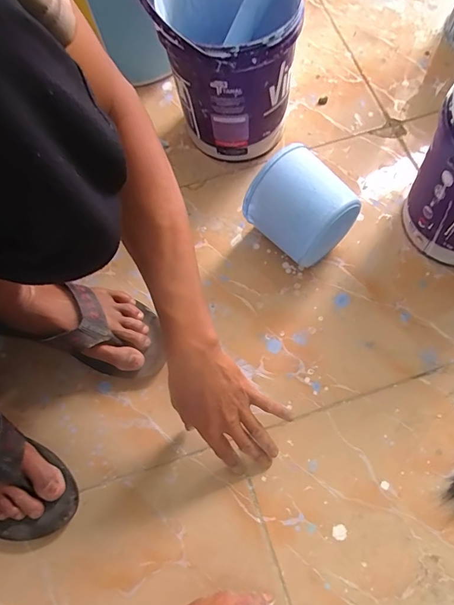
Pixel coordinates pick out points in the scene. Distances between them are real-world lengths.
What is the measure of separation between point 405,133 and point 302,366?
436mm

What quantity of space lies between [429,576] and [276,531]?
18.1 cm

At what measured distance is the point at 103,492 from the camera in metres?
0.478

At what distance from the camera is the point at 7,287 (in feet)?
1.593

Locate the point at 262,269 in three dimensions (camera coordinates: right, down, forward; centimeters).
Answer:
(5.4, -4.6, 59.3)

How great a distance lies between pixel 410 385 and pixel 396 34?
653mm

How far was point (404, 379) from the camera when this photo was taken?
504 mm

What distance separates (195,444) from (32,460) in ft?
0.638

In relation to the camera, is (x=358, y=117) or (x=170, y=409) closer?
(x=170, y=409)

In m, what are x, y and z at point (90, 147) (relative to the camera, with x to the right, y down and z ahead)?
(-0.080, -0.089, 0.252)

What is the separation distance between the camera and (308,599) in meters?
0.408

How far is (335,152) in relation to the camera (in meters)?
0.666

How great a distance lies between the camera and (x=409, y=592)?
1.313 feet

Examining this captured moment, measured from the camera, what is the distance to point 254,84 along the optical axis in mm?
549

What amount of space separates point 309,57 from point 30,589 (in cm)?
90.9

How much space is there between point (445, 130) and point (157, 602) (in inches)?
24.36

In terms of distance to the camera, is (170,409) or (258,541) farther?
(170,409)

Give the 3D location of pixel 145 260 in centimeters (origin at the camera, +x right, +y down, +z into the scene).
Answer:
(-7.7, -3.8, 39.5)

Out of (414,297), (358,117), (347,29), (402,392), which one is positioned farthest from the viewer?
(347,29)

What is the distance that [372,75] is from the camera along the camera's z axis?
2.400ft

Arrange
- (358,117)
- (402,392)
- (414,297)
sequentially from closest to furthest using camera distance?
(402,392)
(414,297)
(358,117)

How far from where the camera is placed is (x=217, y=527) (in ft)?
1.479

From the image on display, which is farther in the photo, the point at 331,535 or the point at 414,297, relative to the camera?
the point at 414,297
